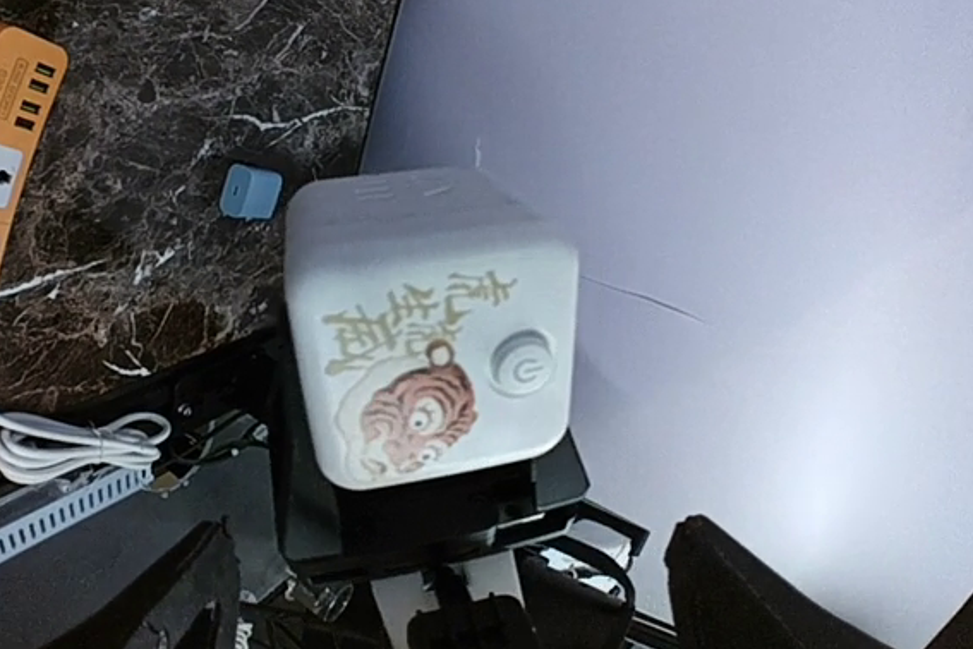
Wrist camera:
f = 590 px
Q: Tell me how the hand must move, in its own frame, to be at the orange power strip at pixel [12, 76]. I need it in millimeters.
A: left by 231, up by 70, forward by 193
